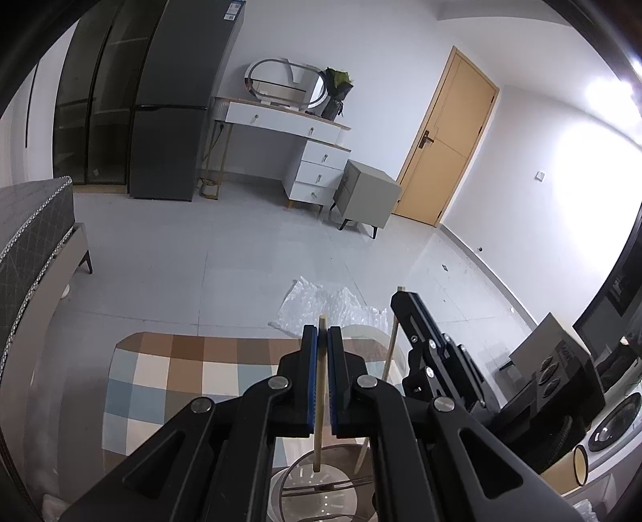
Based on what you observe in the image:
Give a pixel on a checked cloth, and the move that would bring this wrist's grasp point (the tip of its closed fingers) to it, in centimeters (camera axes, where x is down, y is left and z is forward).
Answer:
(160, 381), offset (14.1, 26.2, 18.5)

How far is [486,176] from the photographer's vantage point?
2.262 m

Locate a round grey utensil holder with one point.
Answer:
(295, 468)

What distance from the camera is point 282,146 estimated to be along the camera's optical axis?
1.893 meters

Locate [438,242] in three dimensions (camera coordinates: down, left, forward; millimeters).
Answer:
(-347, -1306, 2510)

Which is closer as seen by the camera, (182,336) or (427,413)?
(427,413)

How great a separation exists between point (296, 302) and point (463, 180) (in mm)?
2745

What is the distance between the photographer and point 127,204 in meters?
1.193

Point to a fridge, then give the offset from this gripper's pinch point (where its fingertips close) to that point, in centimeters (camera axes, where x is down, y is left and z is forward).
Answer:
(176,120), offset (-93.1, 84.2, 92.8)

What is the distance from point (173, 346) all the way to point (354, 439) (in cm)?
35.9

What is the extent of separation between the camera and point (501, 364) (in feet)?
3.858

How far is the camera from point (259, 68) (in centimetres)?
132.3

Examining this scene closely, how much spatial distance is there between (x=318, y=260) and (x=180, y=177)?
1.047m

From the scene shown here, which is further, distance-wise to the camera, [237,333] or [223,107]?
[223,107]

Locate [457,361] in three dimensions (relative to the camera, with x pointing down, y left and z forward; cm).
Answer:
(6.9, -10.8, 16.4)

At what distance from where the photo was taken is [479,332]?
136.8 centimetres

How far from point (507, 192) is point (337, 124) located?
6.652 feet

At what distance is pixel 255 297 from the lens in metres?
1.026

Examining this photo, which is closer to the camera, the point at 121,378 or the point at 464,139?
the point at 121,378

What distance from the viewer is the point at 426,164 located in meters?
2.334

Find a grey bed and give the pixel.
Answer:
[31,233]

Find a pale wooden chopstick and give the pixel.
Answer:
(318,401)
